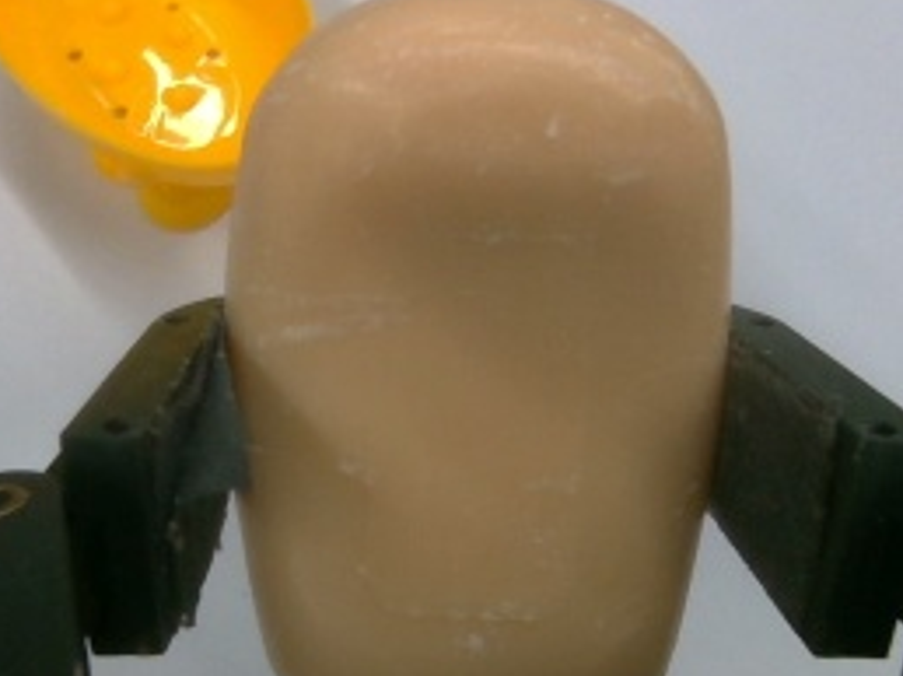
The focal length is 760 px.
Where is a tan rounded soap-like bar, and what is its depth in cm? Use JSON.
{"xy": [477, 243], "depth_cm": 7.4}
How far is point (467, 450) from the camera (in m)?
0.079
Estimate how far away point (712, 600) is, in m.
0.199
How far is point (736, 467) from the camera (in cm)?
8.5
